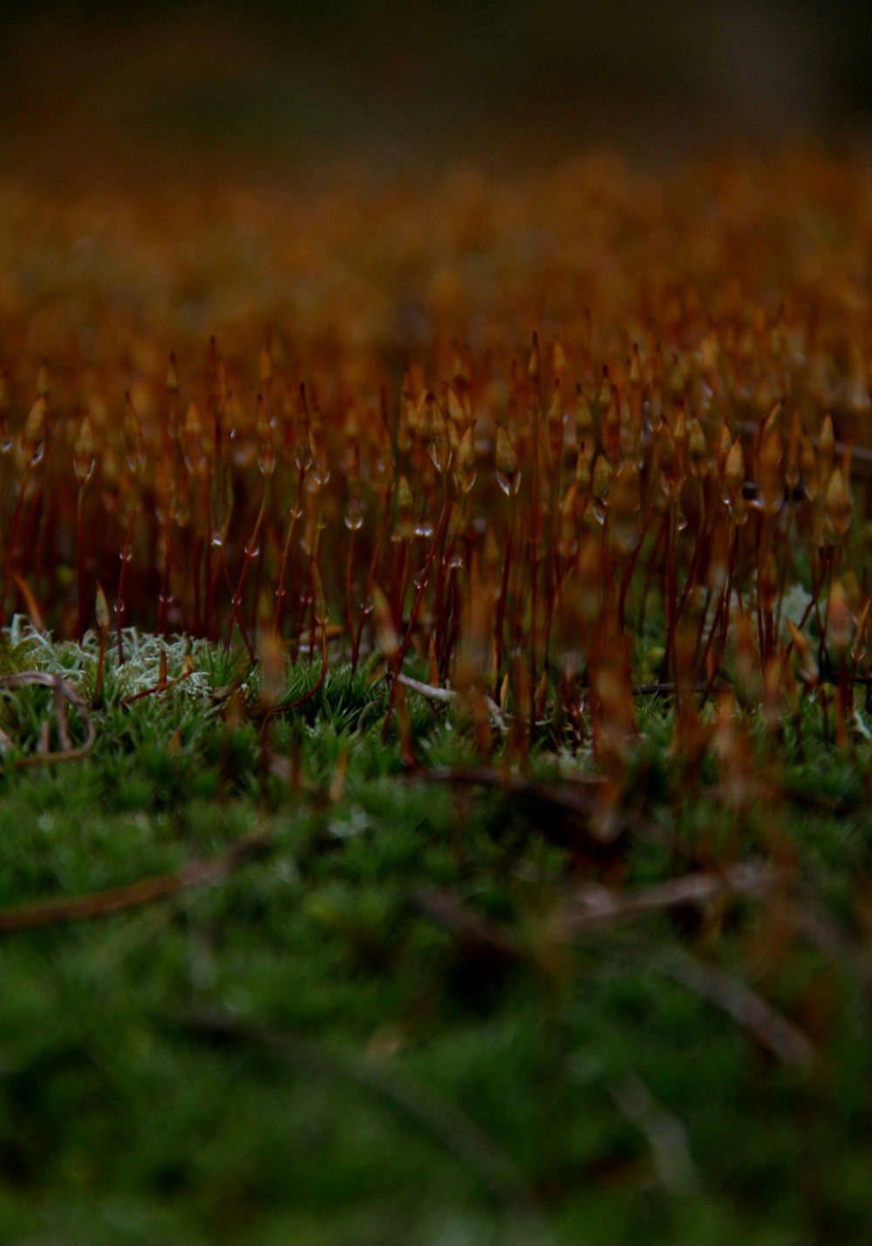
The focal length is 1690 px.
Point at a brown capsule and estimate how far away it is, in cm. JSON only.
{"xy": [555, 425], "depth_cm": 14.9}
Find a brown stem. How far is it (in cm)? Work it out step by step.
Location: (125, 570)
Opposite edges: (119, 664), (137, 475)
Span in the image = √((137 - 119)² + (664 - 475)²) = 190 px
Physical span ≈ 1.7 cm
Depth = focal length × physical span / span in the image = 1690 × 1.7 / 190 = 15.1 cm
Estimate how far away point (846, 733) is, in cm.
13.8
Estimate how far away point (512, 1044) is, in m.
0.11
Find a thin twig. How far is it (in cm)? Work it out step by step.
Location: (395, 1099)
Opposite edges: (186, 1012), (537, 1208)
Span in the image = √((537 - 186)² + (1208 - 1012)²) = 402 px
Physical span ≈ 2.5 cm
Depth = focal length × physical span / span in the image = 1690 × 2.5 / 402 = 10.5 cm
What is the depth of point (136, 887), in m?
0.12
